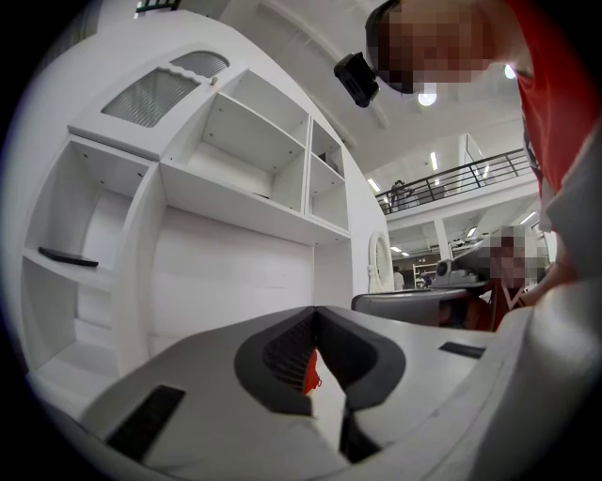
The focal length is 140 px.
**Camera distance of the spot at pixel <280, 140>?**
0.478 m.

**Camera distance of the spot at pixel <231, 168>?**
0.522 m.

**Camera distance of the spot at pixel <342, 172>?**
0.716 m.

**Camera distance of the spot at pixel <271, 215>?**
0.425 m.

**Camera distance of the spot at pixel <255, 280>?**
0.531 m.

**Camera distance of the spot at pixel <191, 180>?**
0.258 m.

